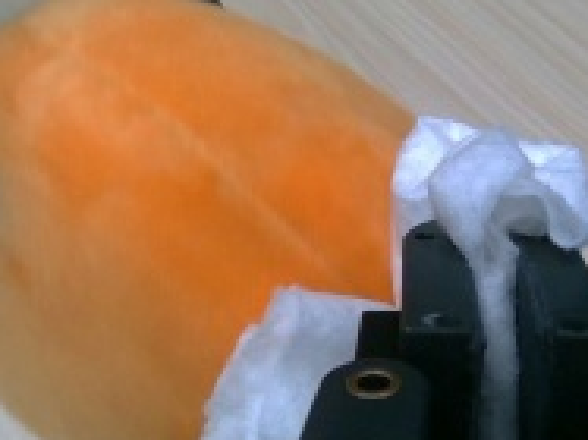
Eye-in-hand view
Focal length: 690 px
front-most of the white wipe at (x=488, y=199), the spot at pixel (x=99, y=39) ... white wipe at (x=488, y=199)
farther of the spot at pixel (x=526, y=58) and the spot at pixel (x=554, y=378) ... spot at pixel (x=526, y=58)
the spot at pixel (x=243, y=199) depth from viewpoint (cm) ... 12.1
